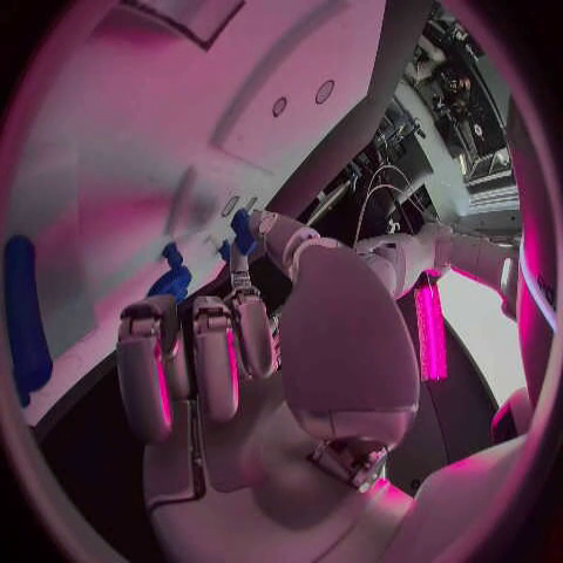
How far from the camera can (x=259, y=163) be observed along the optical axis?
0.421 ft

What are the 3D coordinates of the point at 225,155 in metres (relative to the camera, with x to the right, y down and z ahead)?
(-0.035, -0.071, 0.094)

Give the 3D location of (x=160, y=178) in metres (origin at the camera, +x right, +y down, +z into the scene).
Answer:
(-0.065, -0.046, 0.068)

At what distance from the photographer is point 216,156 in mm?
89

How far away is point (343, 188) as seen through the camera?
130.8cm

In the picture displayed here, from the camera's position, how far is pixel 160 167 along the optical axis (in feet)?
0.205

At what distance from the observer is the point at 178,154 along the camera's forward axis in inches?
2.62

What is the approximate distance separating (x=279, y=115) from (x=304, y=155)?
10.4cm

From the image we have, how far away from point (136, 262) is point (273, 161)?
0.471ft

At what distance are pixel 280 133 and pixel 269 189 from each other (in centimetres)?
8.6

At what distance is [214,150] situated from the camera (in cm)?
8.4

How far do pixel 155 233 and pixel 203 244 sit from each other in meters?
0.082

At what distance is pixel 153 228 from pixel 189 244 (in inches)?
2.42

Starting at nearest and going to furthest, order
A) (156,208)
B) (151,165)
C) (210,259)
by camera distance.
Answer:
(151,165) → (156,208) → (210,259)

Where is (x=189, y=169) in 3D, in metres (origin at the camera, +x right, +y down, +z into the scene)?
(-0.054, -0.056, 0.081)

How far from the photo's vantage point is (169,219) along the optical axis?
0.098 metres

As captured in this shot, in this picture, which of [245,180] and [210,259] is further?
[210,259]

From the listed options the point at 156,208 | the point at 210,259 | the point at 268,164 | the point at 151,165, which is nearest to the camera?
the point at 151,165

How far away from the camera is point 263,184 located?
171 mm

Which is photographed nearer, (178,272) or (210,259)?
(178,272)

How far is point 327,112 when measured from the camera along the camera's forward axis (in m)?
0.124

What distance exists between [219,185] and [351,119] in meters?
0.220

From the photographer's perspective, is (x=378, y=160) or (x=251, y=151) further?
(x=378, y=160)
